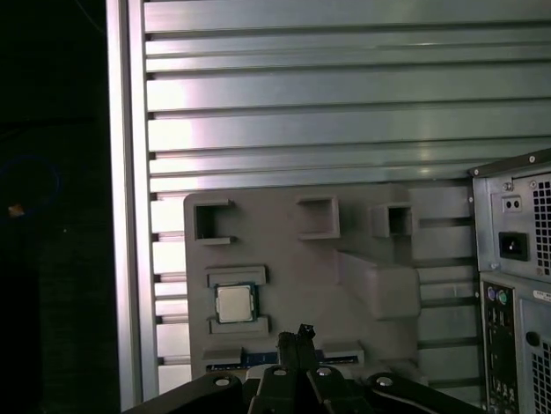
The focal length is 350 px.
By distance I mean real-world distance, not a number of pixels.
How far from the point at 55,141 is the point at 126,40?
104.2 cm

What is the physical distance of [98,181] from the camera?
1187mm

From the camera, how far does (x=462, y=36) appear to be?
35.5cm

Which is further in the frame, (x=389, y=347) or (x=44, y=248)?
(x=44, y=248)

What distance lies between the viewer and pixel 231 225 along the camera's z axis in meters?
0.34

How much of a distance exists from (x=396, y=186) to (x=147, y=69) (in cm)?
27.3

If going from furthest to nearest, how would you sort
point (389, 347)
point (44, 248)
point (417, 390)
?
1. point (44, 248)
2. point (389, 347)
3. point (417, 390)

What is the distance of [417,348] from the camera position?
342 mm

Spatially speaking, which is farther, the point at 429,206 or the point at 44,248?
the point at 44,248

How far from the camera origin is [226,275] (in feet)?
1.06

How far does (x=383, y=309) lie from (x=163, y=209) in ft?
0.76

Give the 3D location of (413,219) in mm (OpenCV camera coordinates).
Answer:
(119, 11, 302)

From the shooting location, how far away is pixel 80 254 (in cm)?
117.4

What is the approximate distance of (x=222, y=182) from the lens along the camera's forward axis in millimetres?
345

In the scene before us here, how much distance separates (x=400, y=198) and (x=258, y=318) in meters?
0.18

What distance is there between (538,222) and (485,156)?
94mm

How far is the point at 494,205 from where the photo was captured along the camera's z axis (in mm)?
332

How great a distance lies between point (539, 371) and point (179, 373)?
0.31 metres

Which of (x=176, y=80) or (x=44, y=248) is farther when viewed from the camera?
(x=44, y=248)

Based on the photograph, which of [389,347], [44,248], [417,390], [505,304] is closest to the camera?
[417,390]

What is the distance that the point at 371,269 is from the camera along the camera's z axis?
0.671 ft

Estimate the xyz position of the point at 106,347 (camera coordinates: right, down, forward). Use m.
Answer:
(-0.571, 0.476, 1.162)

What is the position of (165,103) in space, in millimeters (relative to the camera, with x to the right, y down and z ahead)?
(-110, -103, 346)
